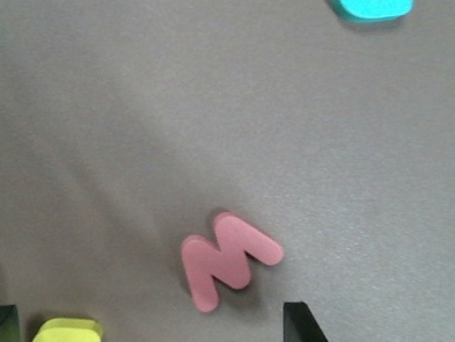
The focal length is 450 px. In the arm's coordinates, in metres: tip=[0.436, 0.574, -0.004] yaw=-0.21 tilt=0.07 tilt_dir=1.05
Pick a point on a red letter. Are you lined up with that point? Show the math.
Red letter: at (231, 259)
Spot straight below the gripper: (152, 310)
Offset right in the picture ≈ 0.028 m
Offset up in the picture ≈ 0.021 m
Picture right, in the arm's axes = (cos(yaw), sin(yaw)) = (cos(-0.21), sin(-0.21)) = (0.978, -0.208)
Picture up, in the arm's axes = (-sin(yaw), cos(yaw)) = (0.208, 0.978)
Move = offset right · picture right + offset up · picture up = 0.028 · (0.978, -0.208) + 0.021 · (0.208, 0.978) = (0.032, 0.015) m
Goal = tip + move = (0.436, 0.574) + (0.032, 0.015) = (0.468, 0.589) m
Distance to move = √(0.032² + 0.015²) = 0.035 m
Lined up (within 0.02 m)? 0.035 ≥ 0.02, so no
